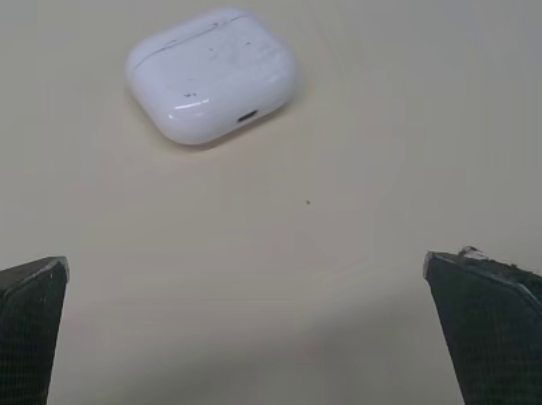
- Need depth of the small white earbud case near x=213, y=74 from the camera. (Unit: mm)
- That's 157mm.
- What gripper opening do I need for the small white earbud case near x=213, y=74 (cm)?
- Close to 5cm.
